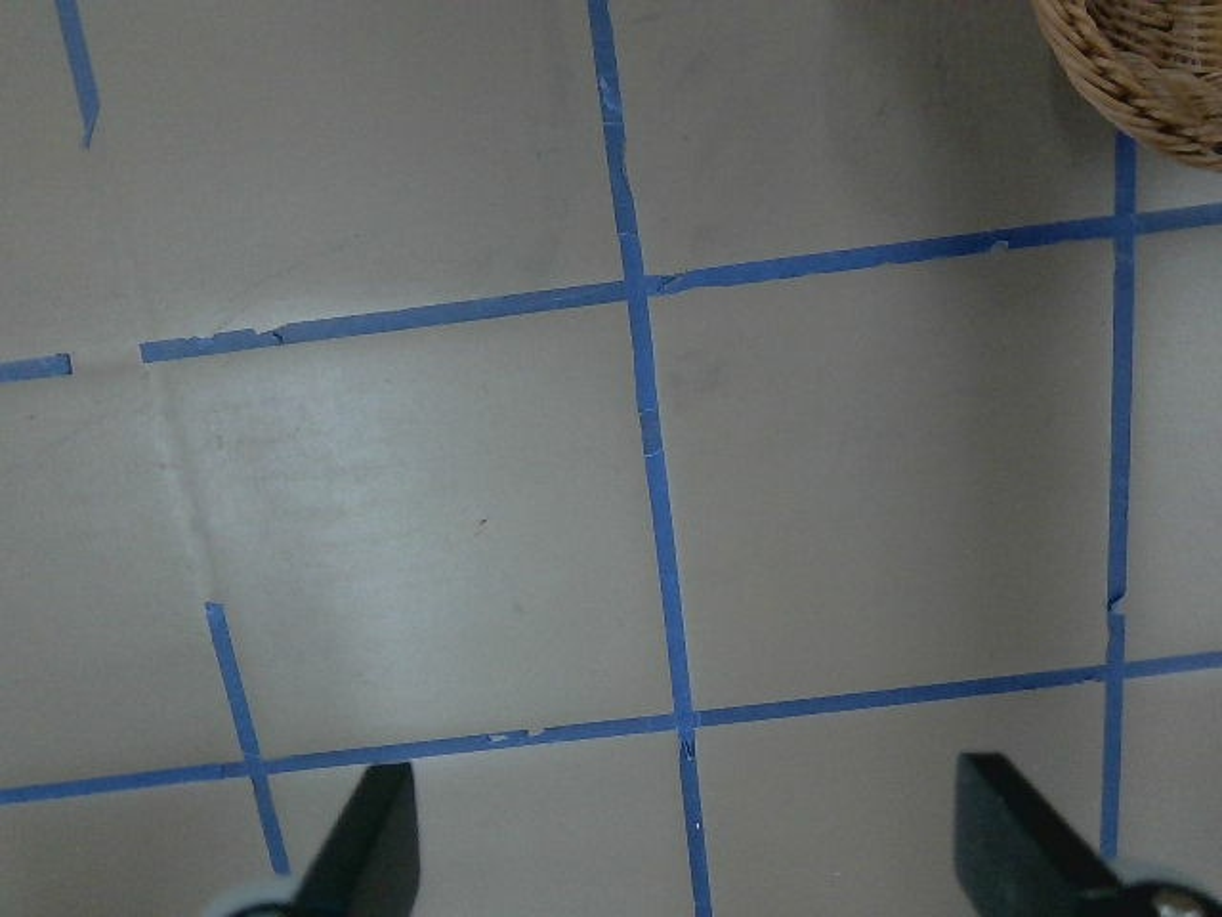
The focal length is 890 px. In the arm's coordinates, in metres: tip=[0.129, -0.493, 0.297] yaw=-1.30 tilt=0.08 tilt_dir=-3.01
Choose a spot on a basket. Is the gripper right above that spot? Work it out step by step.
Basket: pixel (1173, 100)
Going straight down, the gripper lands at: (645, 459)
Offset right in the picture ~ 0.209 m
Offset up in the picture ~ 0.156 m
Picture right, in the arm's axes = (cos(yaw), sin(yaw)) = (cos(-1.30), sin(-1.30)) = (0.267, -0.964)
Picture up, in the arm's axes = (-sin(yaw), cos(yaw)) = (0.964, 0.267)
Move = offset right * picture right + offset up * picture up = 0.209 * (0.267, -0.964) + 0.156 * (0.964, 0.267) = (0.206, -0.160) m
New position = tip + move = (0.129, -0.493) + (0.206, -0.160) = (0.335, -0.653) m
Length of the move = sqrt(0.206**2 + (-0.160)**2) = 0.261 m
Lined up (within 0.02 m)? 0.261 >= 0.02, so no
